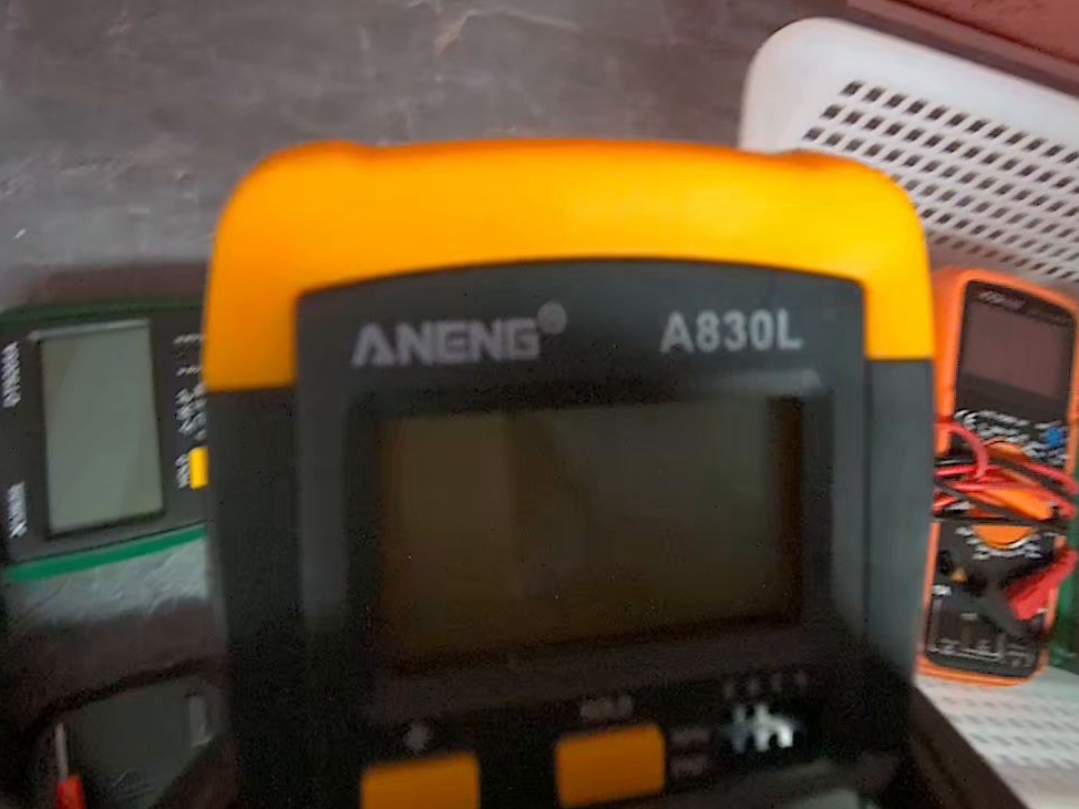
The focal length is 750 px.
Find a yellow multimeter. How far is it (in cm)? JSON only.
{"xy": [1005, 321], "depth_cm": 35.4}
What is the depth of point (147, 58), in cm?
31.8
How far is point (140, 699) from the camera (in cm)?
24.1
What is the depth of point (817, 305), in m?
0.072
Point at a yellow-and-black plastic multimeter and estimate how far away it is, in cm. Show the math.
Pixel: (569, 377)
Opposite edges: (214, 558), (922, 551)
Apparent size = √((922 − 214)² + (558 − 551)²) = 708 px
Physical size ≈ 6.7 cm
Distance = focal length × physical size ÷ apparent size = 750 × 6.7 ÷ 708 = 7.1 cm
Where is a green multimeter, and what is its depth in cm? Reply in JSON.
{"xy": [96, 479], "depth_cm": 25.7}
